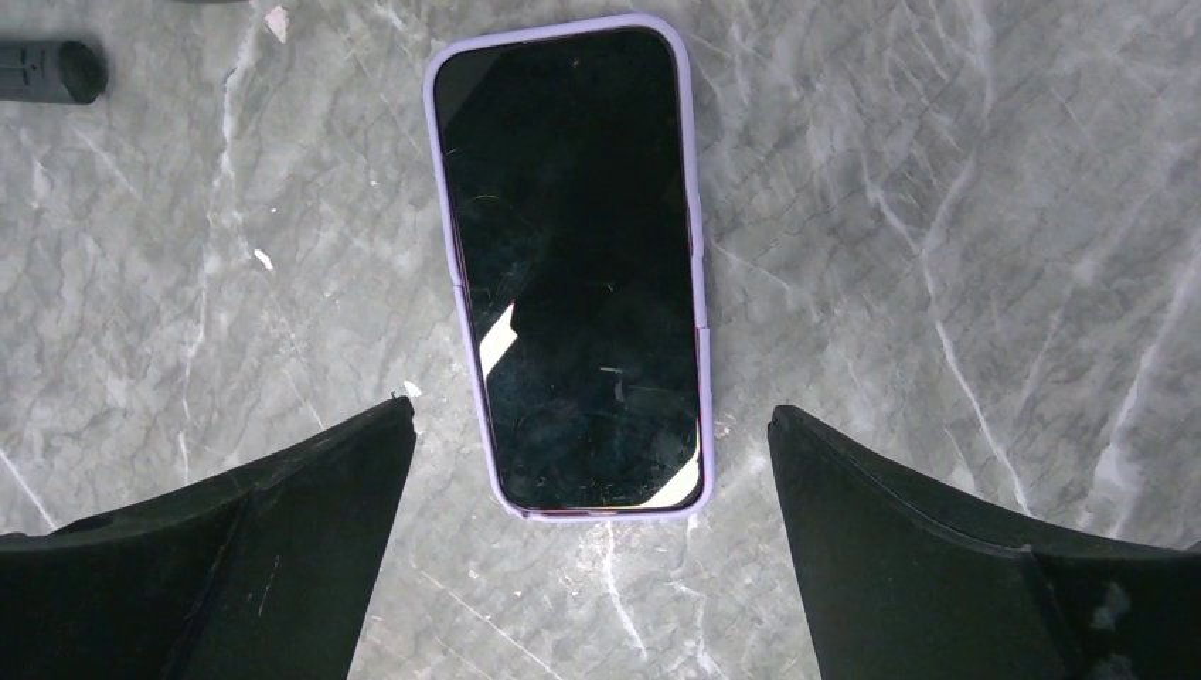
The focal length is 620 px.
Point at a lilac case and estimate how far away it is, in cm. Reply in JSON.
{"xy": [482, 410], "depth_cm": 20.0}
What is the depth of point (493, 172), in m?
0.178
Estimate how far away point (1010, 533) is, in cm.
7.2
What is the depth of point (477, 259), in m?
0.186
